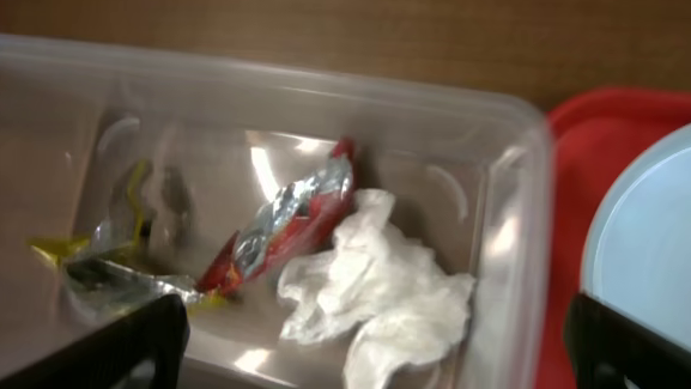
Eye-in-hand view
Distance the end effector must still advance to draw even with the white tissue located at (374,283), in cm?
8.8 centimeters.
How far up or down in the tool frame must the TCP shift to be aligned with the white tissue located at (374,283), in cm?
6.9 centimeters down.
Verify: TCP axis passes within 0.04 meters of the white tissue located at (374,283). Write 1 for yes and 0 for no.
0
